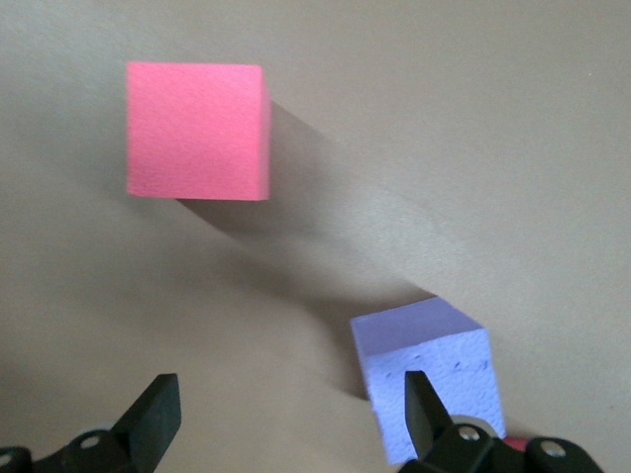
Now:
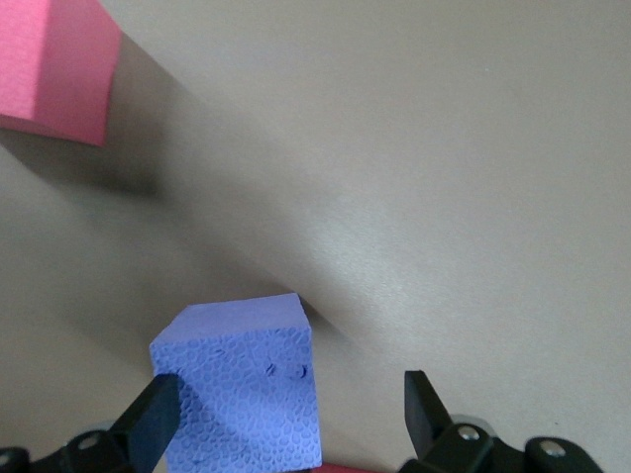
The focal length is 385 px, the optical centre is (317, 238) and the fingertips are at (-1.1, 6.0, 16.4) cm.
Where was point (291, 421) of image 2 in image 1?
[478, 404]
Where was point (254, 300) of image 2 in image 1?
[406, 307]
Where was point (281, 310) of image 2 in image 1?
[446, 315]
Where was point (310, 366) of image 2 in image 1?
[490, 360]
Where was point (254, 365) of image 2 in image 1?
[445, 364]
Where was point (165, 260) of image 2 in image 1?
[325, 282]
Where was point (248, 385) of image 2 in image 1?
[442, 380]
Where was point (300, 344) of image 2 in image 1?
[481, 344]
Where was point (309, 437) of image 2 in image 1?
[493, 416]
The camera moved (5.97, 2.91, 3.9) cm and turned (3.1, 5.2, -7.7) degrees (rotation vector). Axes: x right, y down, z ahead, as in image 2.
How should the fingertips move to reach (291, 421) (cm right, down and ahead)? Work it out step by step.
In image 1: (478, 404)
Lens distortion: small
Corrected for the turn = (478, 404) rotated by (-3.1, -5.2, 7.7) degrees = (417, 442)
Parallax in x = 417 - 291 = 126 px
Pixels from centre = 417 - 317 = 100 px
Depth = (focal length × move right - pixels from centre × move ahead) / parallax = (385 × 5.97 - 100 × 3.9) / 126 = (2298.45 - 390) / 126 = 1908.45 / 126 = 15.1 cm
Right of the camera = (x - centre x) × depth / focal length = (291 - 317) × 15.1 / 385 = -1.0 cm
Down from the camera = (y - centre y) × depth / focal length = (421 - 238) × 15.1 / 385 = 7.2 cm
From the fingertips = (right, down, depth) - fingertips = (-1.0, 7.2, 15.1) - (-1.1, 6.0, 16.4) = (0.1, 1.2, -1.3) cm
Would the fingertips close on that exact spot? maybe
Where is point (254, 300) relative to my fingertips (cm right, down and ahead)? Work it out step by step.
In image 1: (406, 307)
Lens distortion: small
Corrected for the turn = (406, 307) rotated by (-3.1, -5.2, 7.7) degrees = (359, 336)
Parallax in x = 359 - 254 = 105 px
Pixels from centre = 359 - 317 = 42 px
Depth = (focal length × move right - pixels from centre × move ahead) / parallax = (385 × 5.97 - 42 × 3.9) / 105 = (2298.45 - 163.8) / 105 = 2134.65 / 105 = 20.3 cm
Right of the camera = (x - centre x) × depth / focal length = (254 - 317) × 20.3 / 385 = -3.3 cm
Down from the camera = (y - centre y) × depth / focal length = (300 - 238) × 20.3 / 385 = 3.3 cm
From the fingertips = (right, down, depth) - fingertips = (-3.3, 3.3, 20.3) - (-1.1, 6.0, 16.4) = (-2.2, -2.7, 3.9) cm
Would the fingertips close on that exact spot? no
